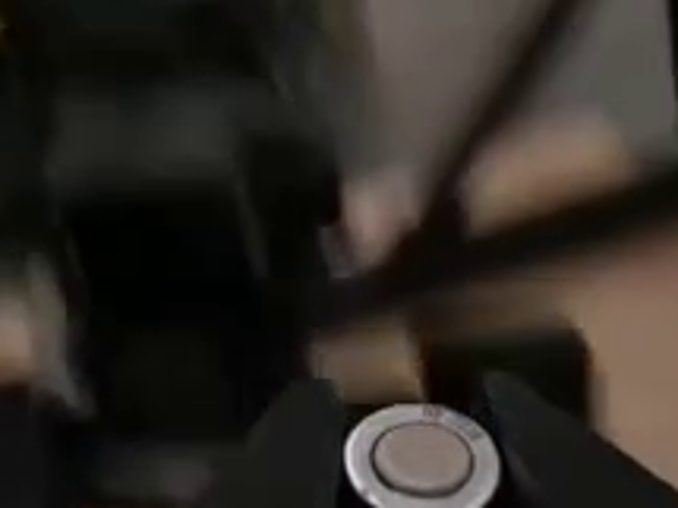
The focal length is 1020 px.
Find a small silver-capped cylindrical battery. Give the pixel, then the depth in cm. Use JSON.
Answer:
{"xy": [417, 471], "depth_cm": 8.5}

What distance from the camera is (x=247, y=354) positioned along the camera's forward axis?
0.786ft

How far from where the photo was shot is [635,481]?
80 mm

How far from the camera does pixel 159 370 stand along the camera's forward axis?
23.9 centimetres

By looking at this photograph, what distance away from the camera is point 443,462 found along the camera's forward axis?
8.7 cm

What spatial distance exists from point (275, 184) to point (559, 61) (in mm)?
381

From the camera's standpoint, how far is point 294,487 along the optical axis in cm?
7.8

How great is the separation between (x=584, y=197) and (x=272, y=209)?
461 millimetres

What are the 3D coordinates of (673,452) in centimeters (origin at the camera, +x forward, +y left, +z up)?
(46.6, -15.2, -9.0)

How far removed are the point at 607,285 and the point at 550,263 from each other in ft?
0.120

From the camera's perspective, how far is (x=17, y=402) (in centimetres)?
22.0

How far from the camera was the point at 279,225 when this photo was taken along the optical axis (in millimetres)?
240

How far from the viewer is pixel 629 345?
54.6 centimetres

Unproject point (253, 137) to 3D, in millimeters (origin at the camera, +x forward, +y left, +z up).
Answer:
(229, 19, 26)

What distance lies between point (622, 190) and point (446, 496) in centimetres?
59.6
